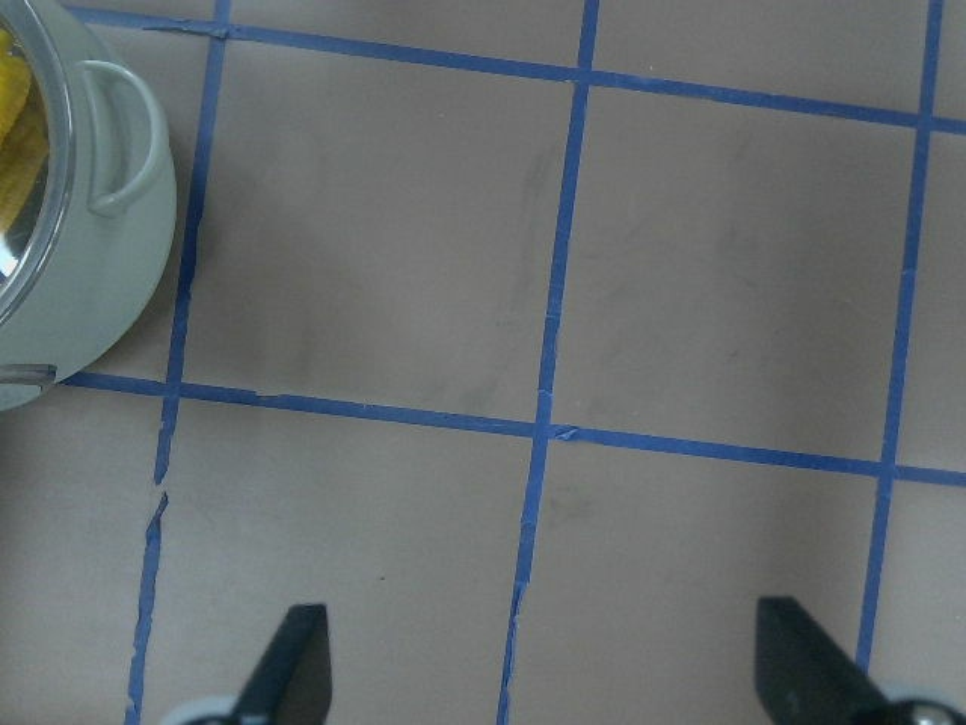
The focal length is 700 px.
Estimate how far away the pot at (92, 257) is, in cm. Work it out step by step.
Physical size ≈ 18.3 cm
Edge pixels: (88, 29), (88, 364)
Apparent size = 364 − 29 = 335 px
Distance = focal length × physical size ÷ apparent size = 700 × 18.3 ÷ 335 = 38.2 cm
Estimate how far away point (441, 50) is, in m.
0.462
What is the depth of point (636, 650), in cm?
47.0
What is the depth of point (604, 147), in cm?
46.6
